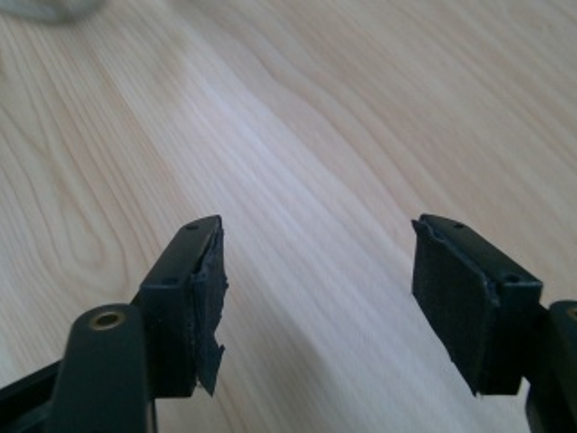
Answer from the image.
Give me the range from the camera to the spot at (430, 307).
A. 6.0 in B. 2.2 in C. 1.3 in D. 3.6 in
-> D
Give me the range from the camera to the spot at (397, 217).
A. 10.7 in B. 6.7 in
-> B
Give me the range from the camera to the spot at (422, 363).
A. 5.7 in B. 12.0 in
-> A
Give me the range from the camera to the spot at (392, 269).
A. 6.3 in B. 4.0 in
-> A
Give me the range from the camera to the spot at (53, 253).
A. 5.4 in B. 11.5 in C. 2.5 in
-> A
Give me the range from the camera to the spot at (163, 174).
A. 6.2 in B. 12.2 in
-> A
